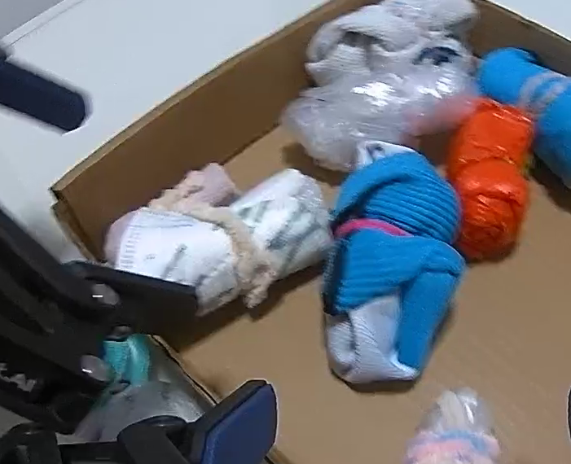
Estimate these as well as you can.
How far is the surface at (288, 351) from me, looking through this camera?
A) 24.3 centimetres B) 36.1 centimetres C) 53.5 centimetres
A) 24.3 centimetres
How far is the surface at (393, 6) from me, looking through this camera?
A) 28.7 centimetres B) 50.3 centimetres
A) 28.7 centimetres
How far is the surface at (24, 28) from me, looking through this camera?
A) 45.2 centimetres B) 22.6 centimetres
A) 45.2 centimetres
